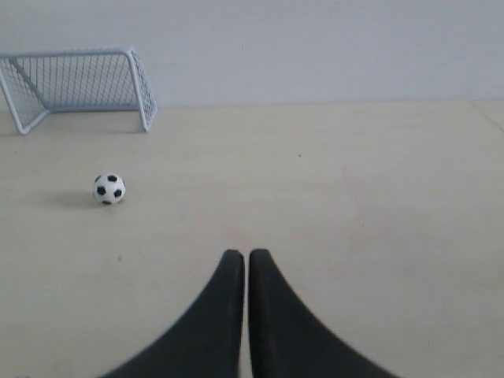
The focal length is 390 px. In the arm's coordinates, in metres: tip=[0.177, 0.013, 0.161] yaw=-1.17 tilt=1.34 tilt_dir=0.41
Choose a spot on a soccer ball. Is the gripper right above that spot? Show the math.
Soccer ball: at (109, 187)
Going straight down, the gripper lands: below the image
Gap right in the image ≈ -0.164 m
Gap up in the image ≈ 0.274 m
Image right, in the arm's axes = (cos(yaw), sin(yaw)) = (cos(-1.17), sin(-1.17)) = (0.390, -0.921)
Image up, in the arm's axes = (-sin(yaw), cos(yaw)) = (0.921, 0.390)
Move = gap right × image right + gap up × image up = -0.164 × (0.390, -0.921) + 0.274 × (0.921, 0.390) = (0.188, 0.258) m
Goal = tip + move = (0.177, 0.013) + (0.188, 0.258) = (0.365, 0.271) m
Length of the move = √(0.188² + 0.258²) = 0.319 m
Lined up (within 0.02 m)? 0.319 ≥ 0.02, so no
